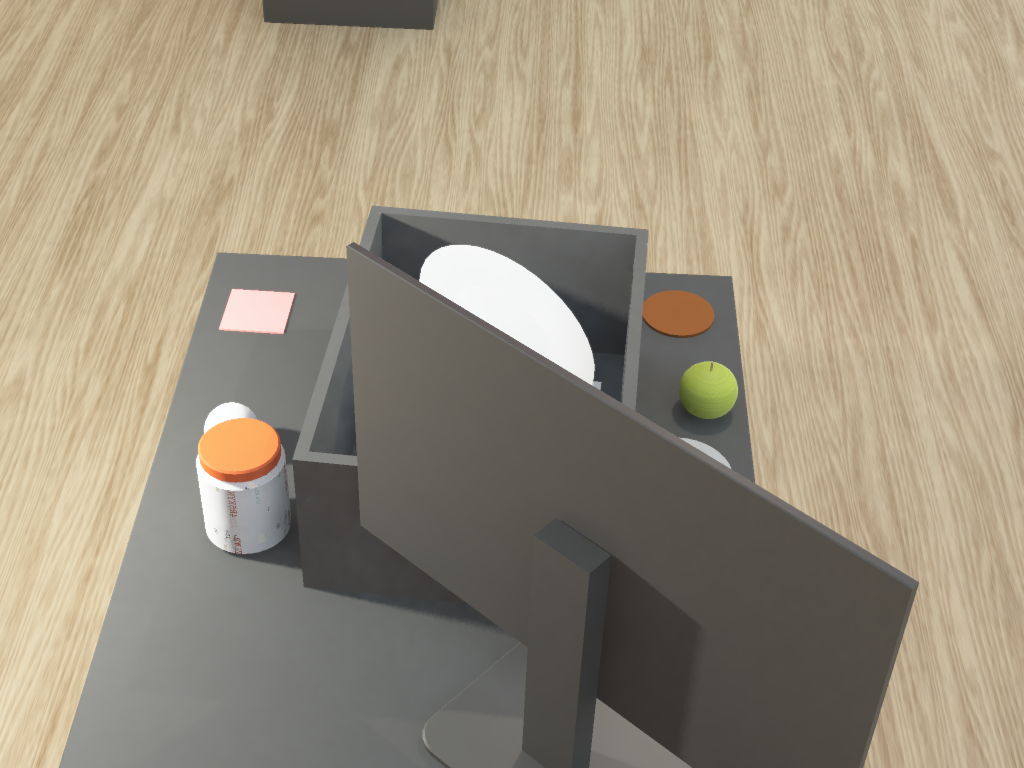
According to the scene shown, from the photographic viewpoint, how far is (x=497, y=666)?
1409mm

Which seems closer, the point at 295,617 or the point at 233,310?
the point at 295,617

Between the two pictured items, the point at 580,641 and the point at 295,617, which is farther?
the point at 295,617

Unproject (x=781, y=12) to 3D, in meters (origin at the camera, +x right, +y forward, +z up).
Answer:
(0.713, 4.095, 0.983)

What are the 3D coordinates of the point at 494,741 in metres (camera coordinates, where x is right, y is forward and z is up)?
(-0.015, 1.347, -0.311)

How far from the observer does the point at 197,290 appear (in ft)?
10.257

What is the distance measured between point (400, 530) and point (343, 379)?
0.744 ft

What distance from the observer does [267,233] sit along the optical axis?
3.281 m

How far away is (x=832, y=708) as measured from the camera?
105.9 cm

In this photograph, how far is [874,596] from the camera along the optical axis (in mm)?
976

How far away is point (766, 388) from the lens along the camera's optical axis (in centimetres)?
294.9

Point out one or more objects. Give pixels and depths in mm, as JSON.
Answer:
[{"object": "jar", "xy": [243, 485], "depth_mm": 1452}]

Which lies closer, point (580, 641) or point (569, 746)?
point (580, 641)

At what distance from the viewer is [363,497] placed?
1.375 m

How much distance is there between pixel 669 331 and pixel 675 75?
7.114 feet

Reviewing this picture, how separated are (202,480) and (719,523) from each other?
0.603 m

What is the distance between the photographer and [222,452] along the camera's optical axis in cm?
146.1

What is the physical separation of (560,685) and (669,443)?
292mm
